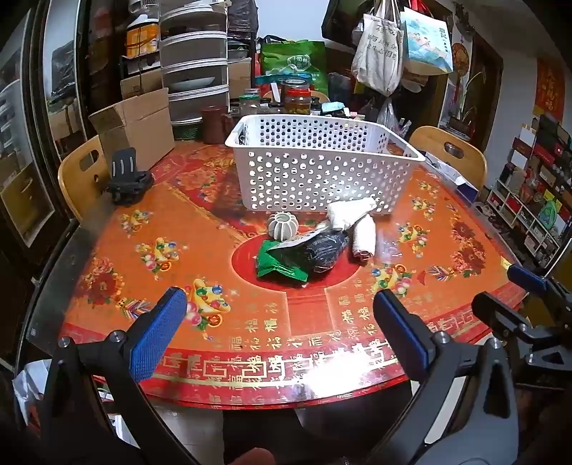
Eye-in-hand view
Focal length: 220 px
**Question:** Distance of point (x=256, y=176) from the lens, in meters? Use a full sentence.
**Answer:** The range from the camera to point (x=256, y=176) is 0.301 m.

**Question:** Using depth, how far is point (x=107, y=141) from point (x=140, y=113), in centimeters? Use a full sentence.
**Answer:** The real-world distance between point (x=107, y=141) and point (x=140, y=113) is approximately 10.7 cm.

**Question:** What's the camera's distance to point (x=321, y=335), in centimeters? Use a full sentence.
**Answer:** In this image, the depth of point (x=321, y=335) is roughly 21.2 cm.

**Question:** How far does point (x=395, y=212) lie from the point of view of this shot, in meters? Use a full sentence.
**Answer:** In this image, the depth of point (x=395, y=212) is roughly 0.379 m.

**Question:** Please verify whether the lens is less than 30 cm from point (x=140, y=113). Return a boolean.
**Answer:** False

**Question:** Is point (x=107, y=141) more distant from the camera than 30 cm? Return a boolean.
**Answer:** True

